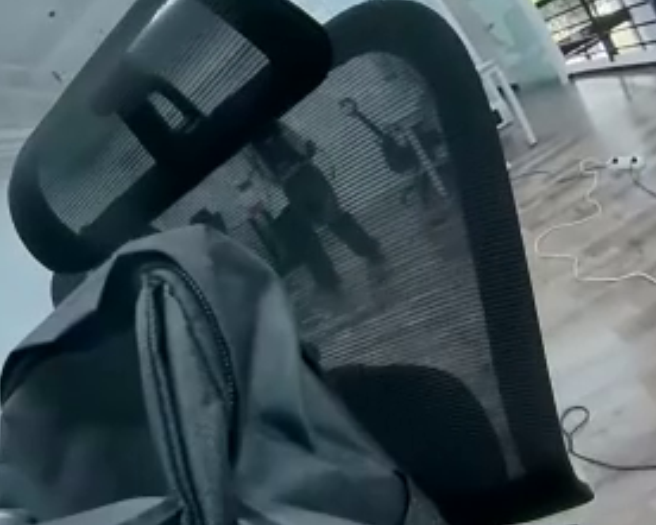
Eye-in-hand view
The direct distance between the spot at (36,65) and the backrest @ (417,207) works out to 468 centimetres.
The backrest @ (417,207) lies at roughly 31 centimetres from the camera.
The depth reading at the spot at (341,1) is 393 centimetres.
